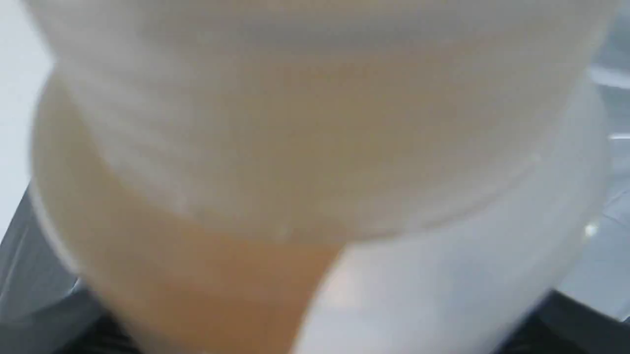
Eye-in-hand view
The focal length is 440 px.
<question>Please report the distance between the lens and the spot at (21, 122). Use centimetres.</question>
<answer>35.9 cm</answer>
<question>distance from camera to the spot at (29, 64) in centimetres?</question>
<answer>32.4 cm</answer>
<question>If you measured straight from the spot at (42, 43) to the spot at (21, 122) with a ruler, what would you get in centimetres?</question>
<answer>7.6 cm</answer>
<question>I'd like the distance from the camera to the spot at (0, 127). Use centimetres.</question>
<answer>34.6 cm</answer>
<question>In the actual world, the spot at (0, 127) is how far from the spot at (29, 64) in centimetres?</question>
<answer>6.2 cm</answer>
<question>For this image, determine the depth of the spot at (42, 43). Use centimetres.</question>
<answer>32.3 cm</answer>
